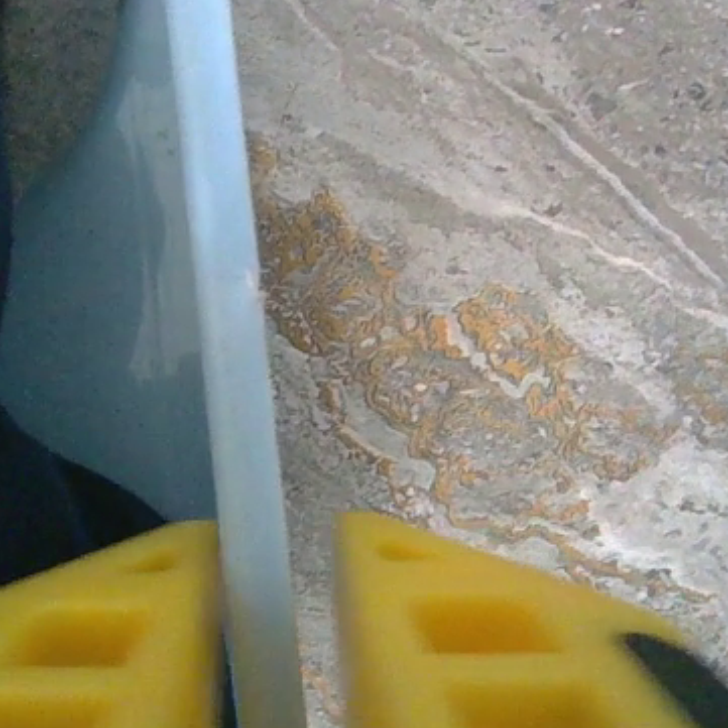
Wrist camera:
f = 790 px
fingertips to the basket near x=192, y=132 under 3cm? no
